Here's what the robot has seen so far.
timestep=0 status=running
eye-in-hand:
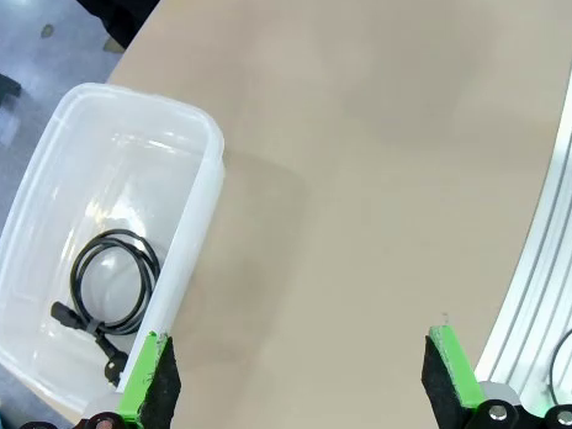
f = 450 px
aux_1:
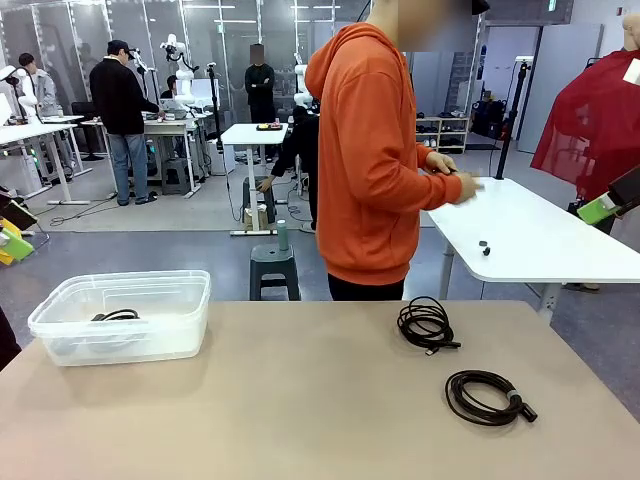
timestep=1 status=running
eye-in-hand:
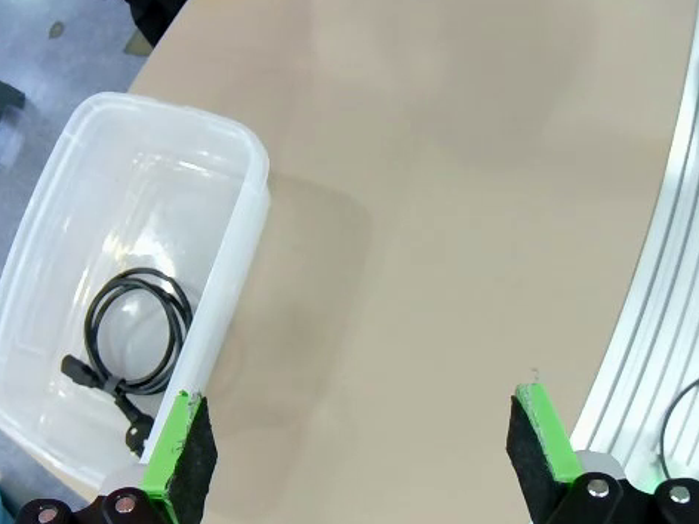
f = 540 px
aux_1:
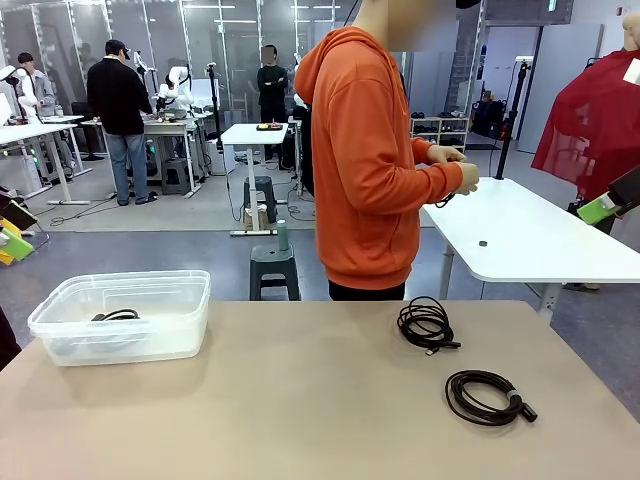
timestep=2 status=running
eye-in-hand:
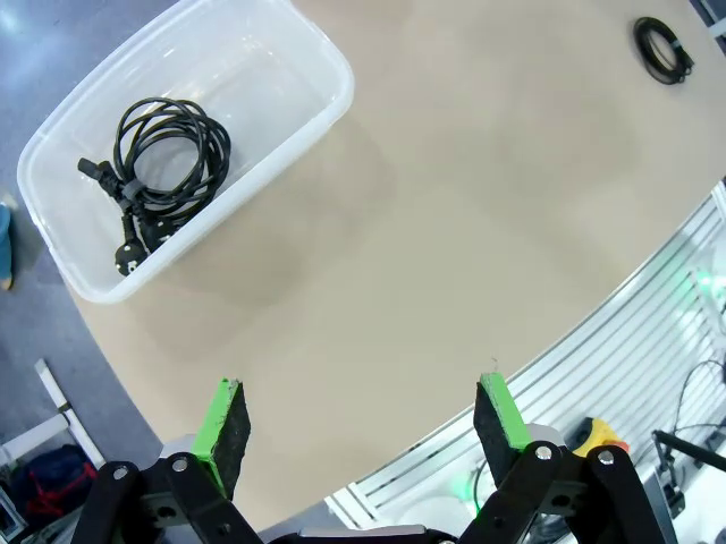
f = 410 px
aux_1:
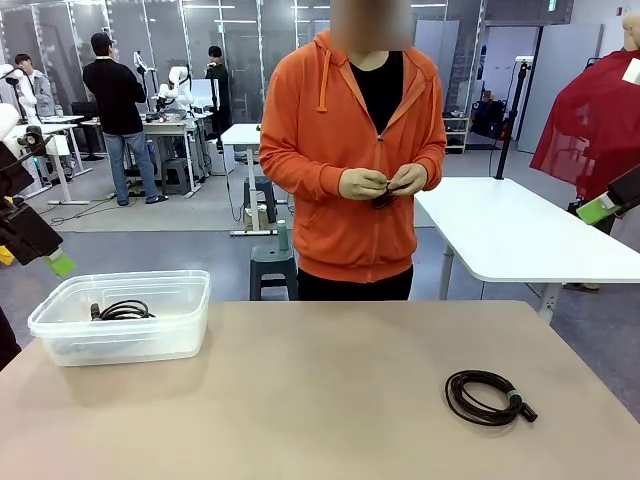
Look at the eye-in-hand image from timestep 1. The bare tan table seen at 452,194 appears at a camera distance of 52.1 cm.
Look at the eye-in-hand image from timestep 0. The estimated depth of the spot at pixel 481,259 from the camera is 48.3 cm.
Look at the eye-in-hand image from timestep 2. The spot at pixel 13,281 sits 124.3 cm from the camera.
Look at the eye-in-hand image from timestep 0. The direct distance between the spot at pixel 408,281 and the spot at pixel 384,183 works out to 11.9 cm.
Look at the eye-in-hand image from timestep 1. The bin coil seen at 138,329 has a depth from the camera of 51.5 cm.
